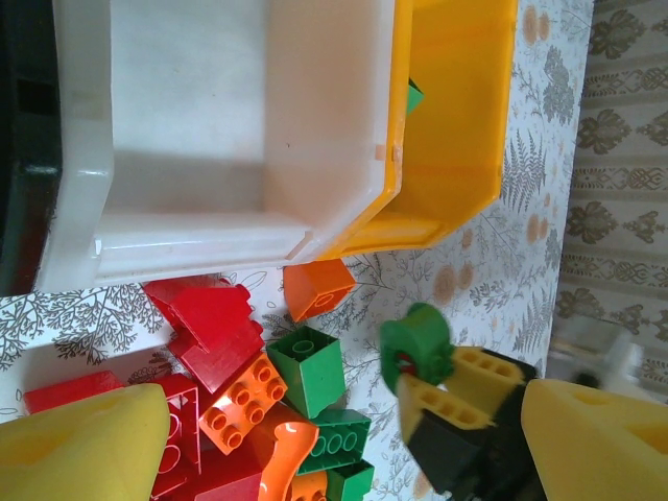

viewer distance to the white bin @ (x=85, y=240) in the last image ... 12 cm
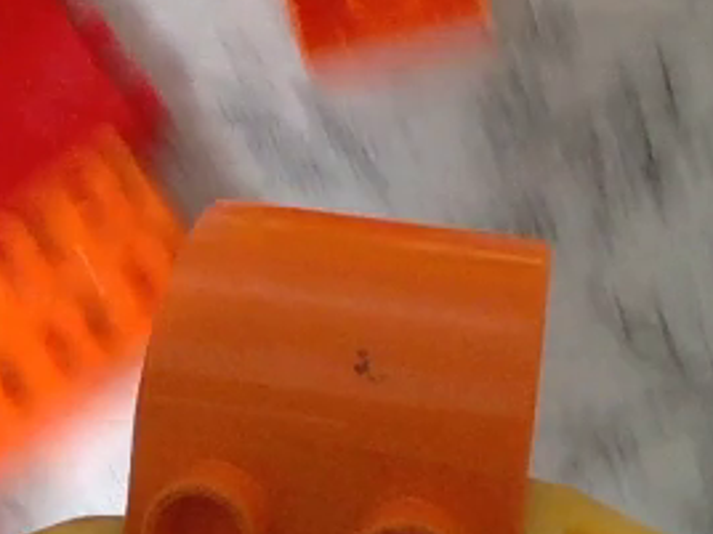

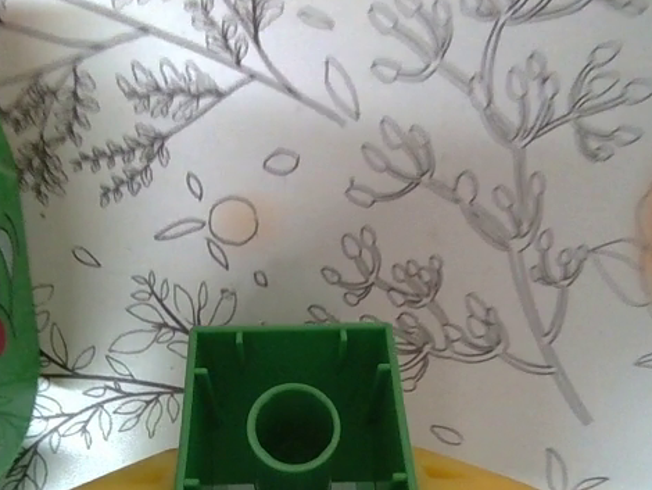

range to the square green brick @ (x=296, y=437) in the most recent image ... 9 cm
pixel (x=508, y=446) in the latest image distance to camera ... 11 cm
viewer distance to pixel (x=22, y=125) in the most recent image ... 9 cm
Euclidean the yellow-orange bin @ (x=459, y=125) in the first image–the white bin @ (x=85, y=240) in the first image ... 23 cm
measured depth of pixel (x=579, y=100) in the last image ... 11 cm
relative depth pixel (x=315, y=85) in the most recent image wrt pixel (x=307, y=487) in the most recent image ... 2 cm
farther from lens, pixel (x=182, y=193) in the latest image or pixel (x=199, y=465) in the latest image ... Pixel (x=182, y=193) in the latest image
